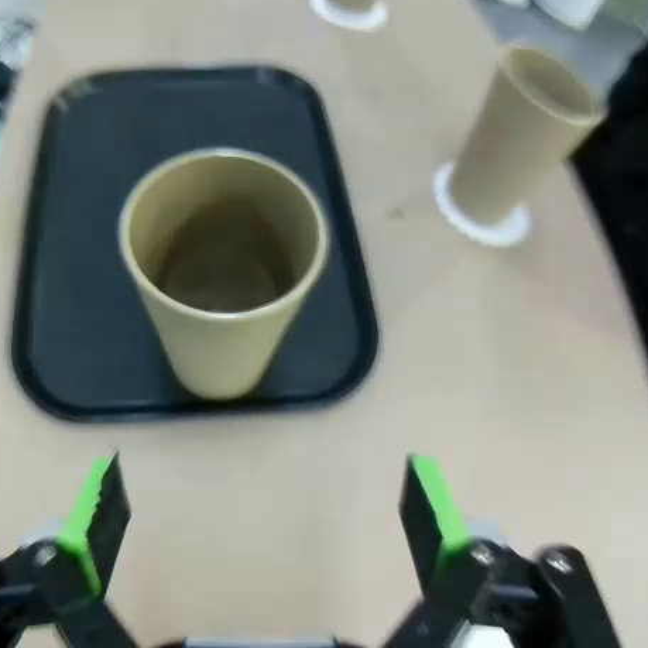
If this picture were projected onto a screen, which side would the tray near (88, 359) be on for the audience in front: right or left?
Left
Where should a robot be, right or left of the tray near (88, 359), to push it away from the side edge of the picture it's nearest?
Left
